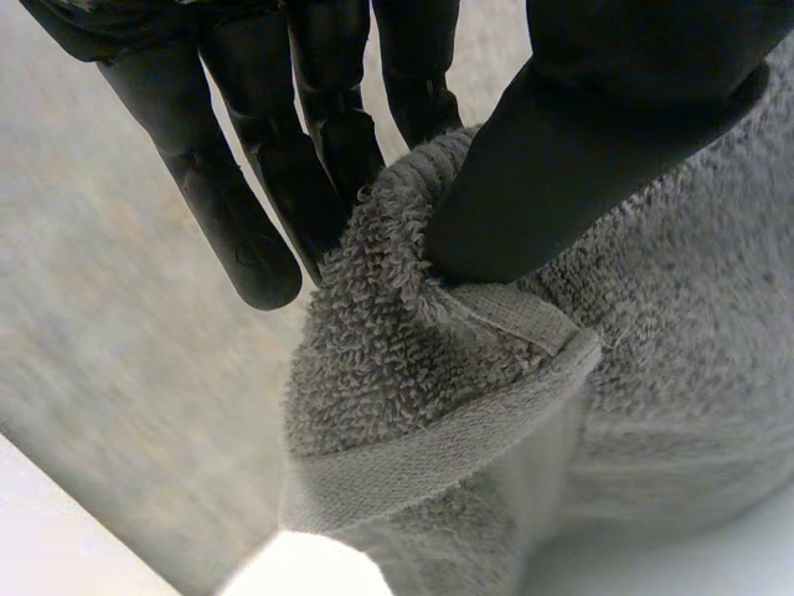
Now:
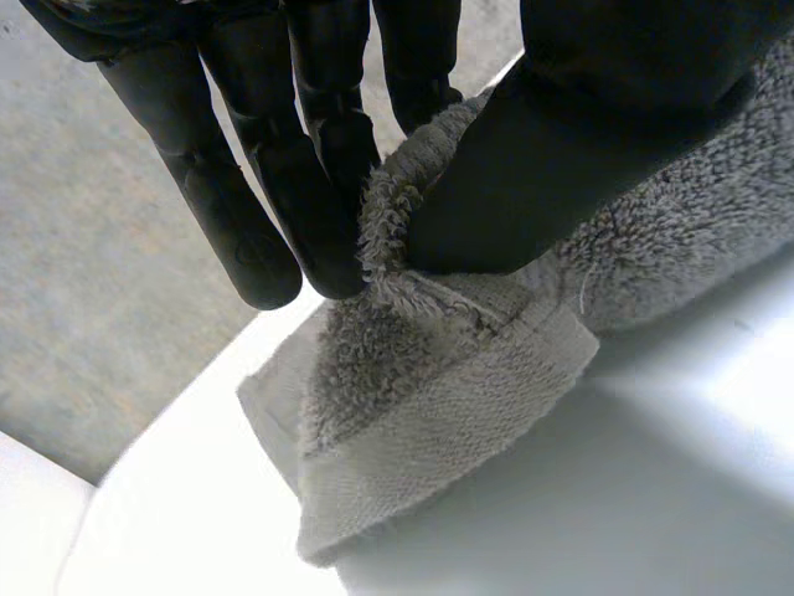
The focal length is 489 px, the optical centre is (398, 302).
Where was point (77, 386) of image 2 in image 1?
[200, 517]
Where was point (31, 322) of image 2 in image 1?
[174, 459]
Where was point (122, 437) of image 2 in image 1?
[229, 566]
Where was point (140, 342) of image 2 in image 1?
[256, 480]
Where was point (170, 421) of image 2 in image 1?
[278, 559]
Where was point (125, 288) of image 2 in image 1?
[251, 433]
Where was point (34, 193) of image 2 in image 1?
[194, 353]
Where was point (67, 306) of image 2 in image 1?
[203, 446]
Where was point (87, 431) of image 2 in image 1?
[201, 558]
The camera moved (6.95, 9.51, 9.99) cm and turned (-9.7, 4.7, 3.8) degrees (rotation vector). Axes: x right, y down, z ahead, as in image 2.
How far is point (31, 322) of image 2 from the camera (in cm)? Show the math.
Match in image 1: (174, 459)
Lens distortion: small
With the camera's turn undone = (174, 459) rotated by (9.7, -4.7, -3.8) degrees = (143, 392)
Parallax in x = 143 - 31 = 112 px
Pixels from centre = 143 - 398 = -255 px
Depth = (focal length * move right - pixels from centre * move ahead) / parallax = (489 * 6.95 - (-255) * 9.99) / 112 = (3398.55 - (-2547.45)) / 112 = 5946 / 112 = 53.1 cm
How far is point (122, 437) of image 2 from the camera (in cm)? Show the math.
Match in image 1: (229, 566)
Lens distortion: small
With the camera's turn undone = (229, 566) rotated by (9.7, -4.7, -3.8) degrees = (212, 484)
Parallax in x = 212 - 122 = 90 px
Pixels from centre = 212 - 398 = -186 px
Depth = (focal length * move right - pixels from centre * move ahead) / parallax = (489 * 6.95 - (-186) * 9.99) / 90 = (3398.55 - (-1858.14)) / 90 = 5256.69 / 90 = 58.4 cm
